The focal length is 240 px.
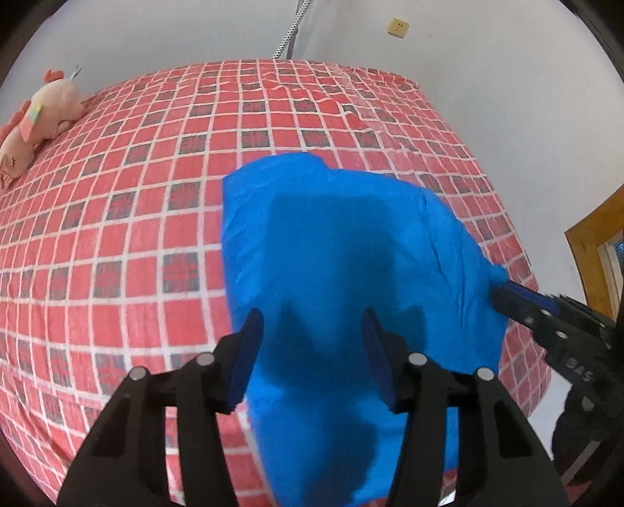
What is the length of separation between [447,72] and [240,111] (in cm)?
63.9

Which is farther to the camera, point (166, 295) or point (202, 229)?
point (202, 229)

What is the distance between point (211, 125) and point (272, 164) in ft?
0.634

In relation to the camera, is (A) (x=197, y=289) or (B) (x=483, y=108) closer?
(A) (x=197, y=289)

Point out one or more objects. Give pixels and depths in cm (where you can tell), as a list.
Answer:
- red checked bedspread (117, 219): 22.1 cm
- blue garment (344, 249)

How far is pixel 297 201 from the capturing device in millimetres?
196

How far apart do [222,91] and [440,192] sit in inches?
17.91

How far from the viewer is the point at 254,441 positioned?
16.4 cm

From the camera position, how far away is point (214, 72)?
0.411 m

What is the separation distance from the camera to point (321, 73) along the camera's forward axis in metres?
0.484

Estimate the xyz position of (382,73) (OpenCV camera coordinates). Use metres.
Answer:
(0.220, -0.580, 0.573)

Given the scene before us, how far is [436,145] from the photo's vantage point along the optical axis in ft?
1.415

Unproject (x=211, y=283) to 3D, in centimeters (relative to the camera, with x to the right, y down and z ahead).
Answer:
(-10.0, 2.7, 22.0)

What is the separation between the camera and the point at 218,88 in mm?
374

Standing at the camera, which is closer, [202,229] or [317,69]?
[202,229]

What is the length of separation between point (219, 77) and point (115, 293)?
1.624ft

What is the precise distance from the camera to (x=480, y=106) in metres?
0.420

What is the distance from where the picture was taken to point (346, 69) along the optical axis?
20.90 inches
